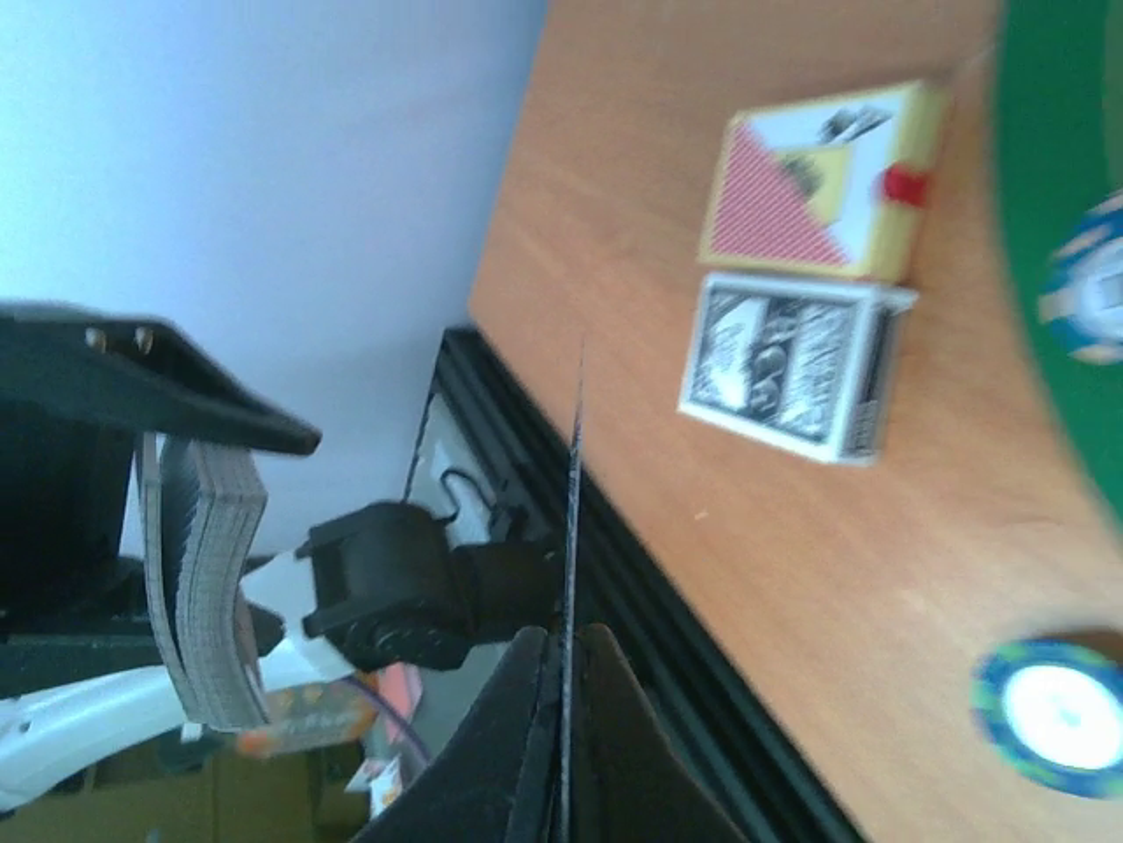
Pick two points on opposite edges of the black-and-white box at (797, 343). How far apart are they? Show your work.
Physical span ≈ 6.4 cm
Edge pixels: (776, 447), (810, 282)
Span in pixels = √((810 - 776)² + (447 - 282)²) = 168 px
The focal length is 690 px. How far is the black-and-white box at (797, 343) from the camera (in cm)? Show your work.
Distance from the camera = focal length · physical span / span in pixels = 690 · 6.4 / 168 = 26.3 cm
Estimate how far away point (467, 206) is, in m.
0.60
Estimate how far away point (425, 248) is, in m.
0.61
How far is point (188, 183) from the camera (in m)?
0.51
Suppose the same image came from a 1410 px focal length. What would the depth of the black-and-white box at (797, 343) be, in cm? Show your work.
Distance from the camera = focal length · physical span / span in pixels = 1410 · 6.4 / 168 = 53.7 cm
